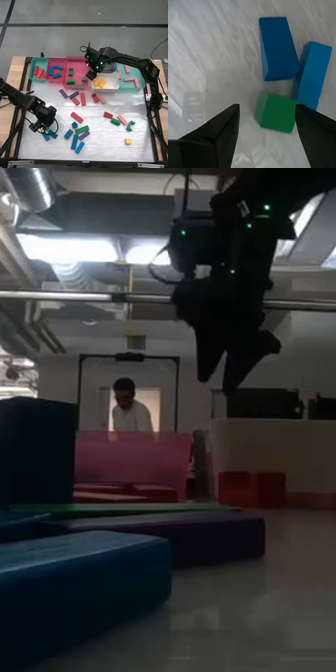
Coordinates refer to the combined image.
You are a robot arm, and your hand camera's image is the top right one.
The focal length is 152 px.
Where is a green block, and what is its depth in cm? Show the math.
Position in the image: (276, 112)
Edges: (272, 129), (280, 95)
Size in pixels = sqrt((280 - 272)^2 + (129 - 95)^2) = 35 px
Actual size ≈ 3.0 cm
Depth = focal length * actual size / size in pixels = 152 * 3.0 / 35 = 13.0 cm
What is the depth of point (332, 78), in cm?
16.8
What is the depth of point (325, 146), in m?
0.067
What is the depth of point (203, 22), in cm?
14.7
